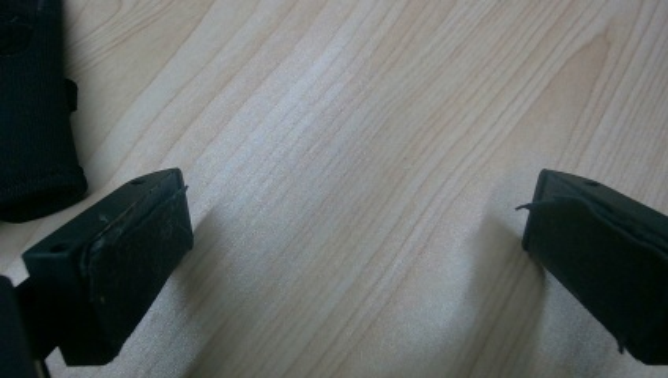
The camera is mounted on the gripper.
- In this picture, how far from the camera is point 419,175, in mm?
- 103 mm.
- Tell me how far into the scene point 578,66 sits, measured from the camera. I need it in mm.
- 120 mm.
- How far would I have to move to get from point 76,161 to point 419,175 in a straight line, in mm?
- 99 mm.
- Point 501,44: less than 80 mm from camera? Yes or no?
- No.
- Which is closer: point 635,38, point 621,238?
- Point 621,238.
